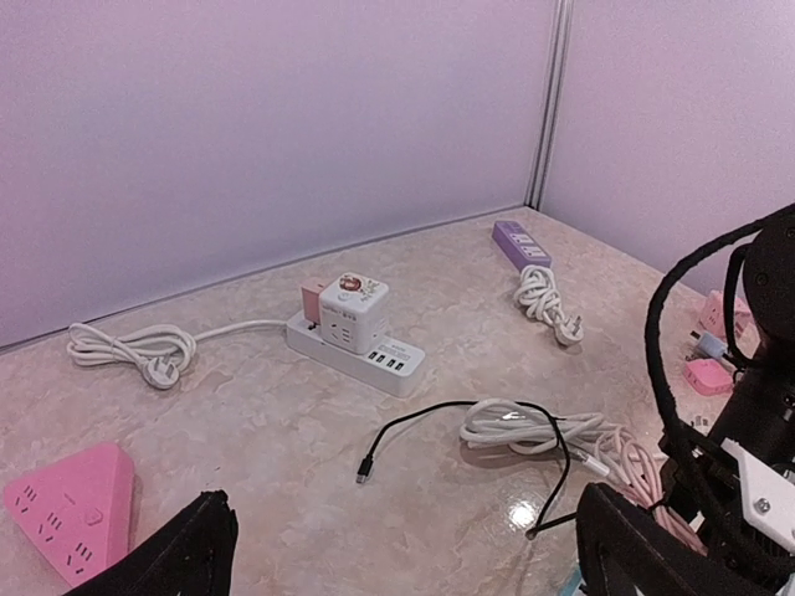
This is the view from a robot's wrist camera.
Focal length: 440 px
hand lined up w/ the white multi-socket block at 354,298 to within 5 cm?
Nope.
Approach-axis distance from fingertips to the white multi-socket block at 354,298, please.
32.1 cm.
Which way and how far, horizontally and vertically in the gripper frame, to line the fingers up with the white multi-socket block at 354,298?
Left by 4.3 cm, then down by 10.1 cm.
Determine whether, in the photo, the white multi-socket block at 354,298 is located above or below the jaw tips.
Above.
